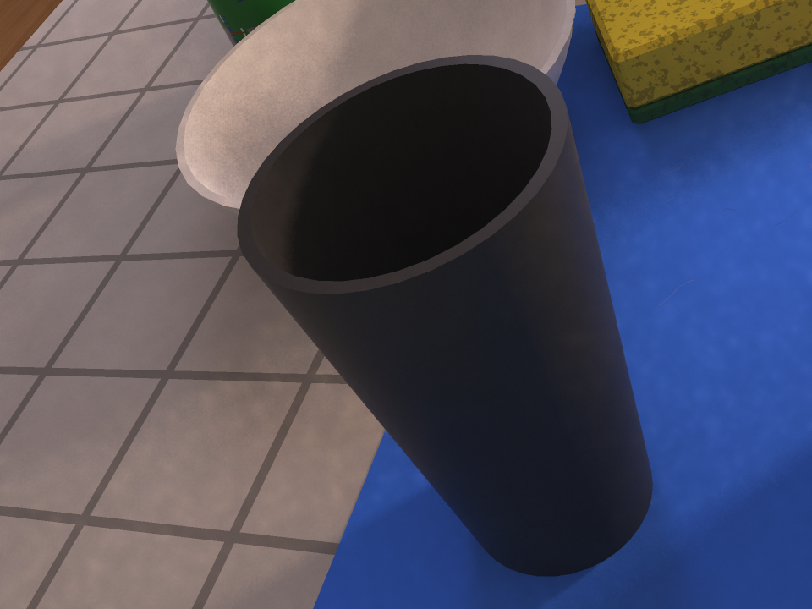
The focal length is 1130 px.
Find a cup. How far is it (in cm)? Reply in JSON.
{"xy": [474, 318], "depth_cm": 19.8}
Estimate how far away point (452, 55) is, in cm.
43.1
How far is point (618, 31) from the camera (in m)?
0.37
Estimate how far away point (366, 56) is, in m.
0.44
